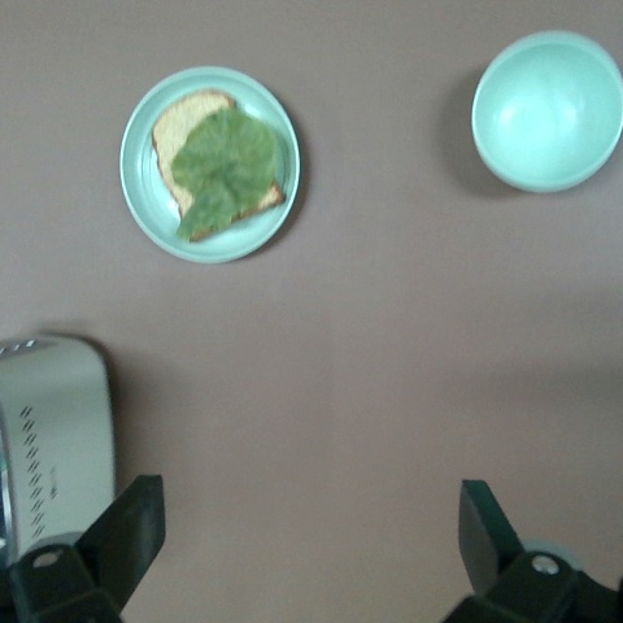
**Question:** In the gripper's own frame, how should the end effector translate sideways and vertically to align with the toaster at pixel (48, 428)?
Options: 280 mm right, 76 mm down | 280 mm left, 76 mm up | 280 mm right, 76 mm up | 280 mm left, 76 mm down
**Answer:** 280 mm left, 76 mm down

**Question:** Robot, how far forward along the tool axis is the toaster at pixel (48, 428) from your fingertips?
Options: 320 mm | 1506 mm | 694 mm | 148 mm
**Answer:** 320 mm

